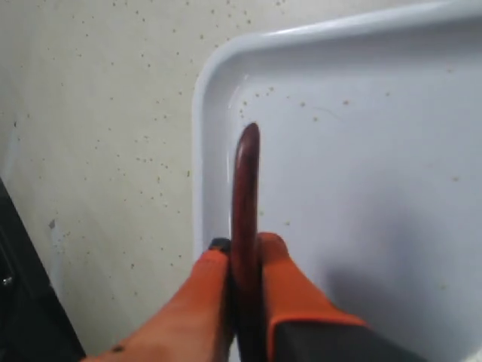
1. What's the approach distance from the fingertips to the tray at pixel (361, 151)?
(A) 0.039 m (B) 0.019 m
(A) 0.039 m
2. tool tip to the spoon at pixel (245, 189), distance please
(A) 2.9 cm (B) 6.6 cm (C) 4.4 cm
(C) 4.4 cm
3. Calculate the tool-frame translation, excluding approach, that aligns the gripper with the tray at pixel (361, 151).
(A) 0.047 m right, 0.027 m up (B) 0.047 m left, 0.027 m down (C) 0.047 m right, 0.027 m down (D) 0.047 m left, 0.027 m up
(A) 0.047 m right, 0.027 m up
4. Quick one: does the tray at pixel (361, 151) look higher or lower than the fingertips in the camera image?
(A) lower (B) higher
(B) higher
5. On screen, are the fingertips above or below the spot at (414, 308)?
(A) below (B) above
(B) above
